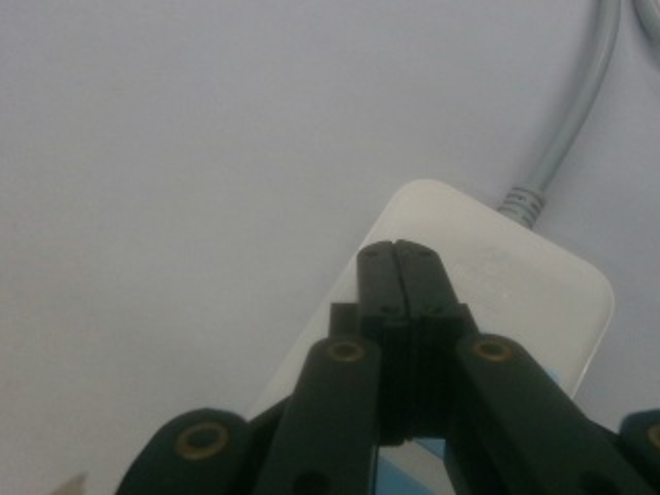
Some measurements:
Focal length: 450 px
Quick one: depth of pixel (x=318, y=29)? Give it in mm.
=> 186 mm.
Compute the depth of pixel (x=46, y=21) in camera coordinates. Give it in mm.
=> 201 mm.
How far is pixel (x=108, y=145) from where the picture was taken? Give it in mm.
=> 181 mm.
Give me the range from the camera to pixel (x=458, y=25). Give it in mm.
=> 180 mm.
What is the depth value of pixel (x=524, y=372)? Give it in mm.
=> 66 mm.
